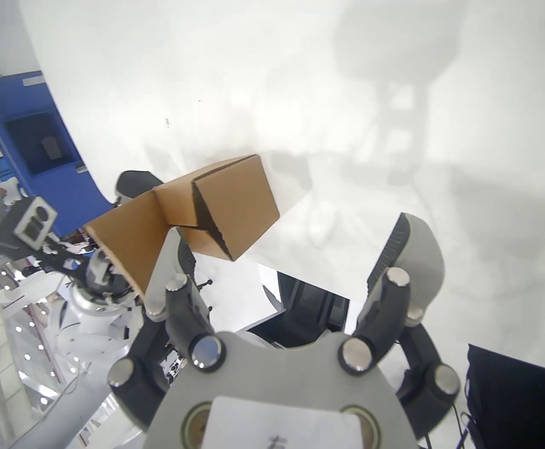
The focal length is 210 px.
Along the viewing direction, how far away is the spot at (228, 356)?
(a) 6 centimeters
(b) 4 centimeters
(a)
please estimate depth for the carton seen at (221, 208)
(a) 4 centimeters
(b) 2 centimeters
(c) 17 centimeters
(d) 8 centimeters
(c)
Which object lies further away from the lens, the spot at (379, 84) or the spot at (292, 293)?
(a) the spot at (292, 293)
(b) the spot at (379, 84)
(a)
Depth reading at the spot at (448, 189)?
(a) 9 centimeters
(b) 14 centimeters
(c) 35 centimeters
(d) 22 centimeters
(b)
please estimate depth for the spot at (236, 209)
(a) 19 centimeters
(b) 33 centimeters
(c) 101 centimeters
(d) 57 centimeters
(a)
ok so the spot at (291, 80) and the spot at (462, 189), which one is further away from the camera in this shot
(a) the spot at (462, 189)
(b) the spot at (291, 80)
(b)
